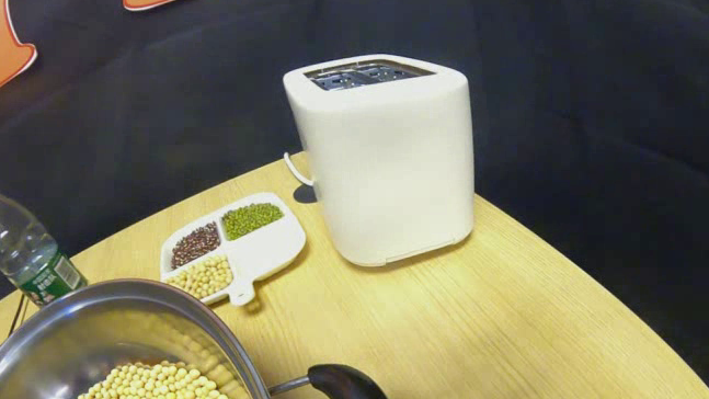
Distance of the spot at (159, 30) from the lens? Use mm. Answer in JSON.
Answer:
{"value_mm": 416}
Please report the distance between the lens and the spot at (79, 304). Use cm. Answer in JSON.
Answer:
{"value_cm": 16.7}
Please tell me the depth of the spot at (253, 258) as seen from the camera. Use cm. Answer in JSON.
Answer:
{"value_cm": 29.6}
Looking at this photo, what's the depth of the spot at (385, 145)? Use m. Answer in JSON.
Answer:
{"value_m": 0.213}
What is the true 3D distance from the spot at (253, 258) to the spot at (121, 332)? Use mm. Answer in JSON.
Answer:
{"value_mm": 140}
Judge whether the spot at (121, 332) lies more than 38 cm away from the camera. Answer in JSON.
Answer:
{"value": false}
